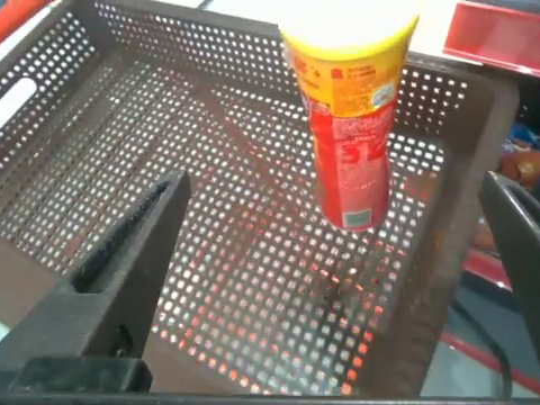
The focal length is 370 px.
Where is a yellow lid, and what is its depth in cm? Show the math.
Location: (338, 29)
Edges: (280, 30), (413, 30)
Apparent size = 413 - 280 = 133 px
Physical size: about 5.5 cm
Distance = focal length * physical size / apparent size = 370 * 5.5 / 133 = 15.3 cm
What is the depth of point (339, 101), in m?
0.174
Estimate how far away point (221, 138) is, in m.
0.411
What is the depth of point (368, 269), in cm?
33.3
